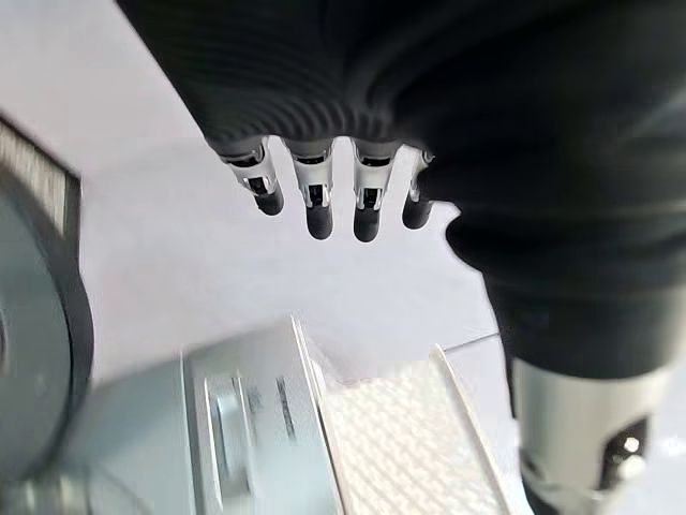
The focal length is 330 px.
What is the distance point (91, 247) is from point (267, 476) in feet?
3.07

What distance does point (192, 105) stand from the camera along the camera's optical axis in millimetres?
79

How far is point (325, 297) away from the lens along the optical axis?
895 mm

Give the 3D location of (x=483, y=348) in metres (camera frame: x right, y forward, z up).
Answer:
(0.334, 0.848, -0.182)

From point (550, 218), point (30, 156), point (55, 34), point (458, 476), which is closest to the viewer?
point (550, 218)

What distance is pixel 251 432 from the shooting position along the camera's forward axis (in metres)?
0.36

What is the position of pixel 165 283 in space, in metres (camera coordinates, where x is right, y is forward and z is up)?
(-0.503, 0.910, -0.021)

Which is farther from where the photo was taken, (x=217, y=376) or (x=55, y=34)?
(x=55, y=34)

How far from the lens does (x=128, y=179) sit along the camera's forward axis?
3.376 feet

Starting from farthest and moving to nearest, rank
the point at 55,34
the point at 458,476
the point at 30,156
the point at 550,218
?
the point at 30,156, the point at 55,34, the point at 458,476, the point at 550,218

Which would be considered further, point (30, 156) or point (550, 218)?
point (30, 156)

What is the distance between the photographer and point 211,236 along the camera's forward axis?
959mm

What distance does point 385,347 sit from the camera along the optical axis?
2.789ft

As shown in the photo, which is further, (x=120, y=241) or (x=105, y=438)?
(x=120, y=241)

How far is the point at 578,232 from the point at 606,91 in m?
0.02

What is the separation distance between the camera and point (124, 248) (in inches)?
37.31

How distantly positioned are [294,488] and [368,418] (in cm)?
10.0

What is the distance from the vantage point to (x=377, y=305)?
888mm

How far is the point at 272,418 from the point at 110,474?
0.17m

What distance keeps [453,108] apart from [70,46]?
120.3 cm

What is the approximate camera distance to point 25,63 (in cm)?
82.6

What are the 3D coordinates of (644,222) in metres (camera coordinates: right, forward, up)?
(0.039, 0.045, 0.007)

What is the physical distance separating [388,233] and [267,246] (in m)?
0.35
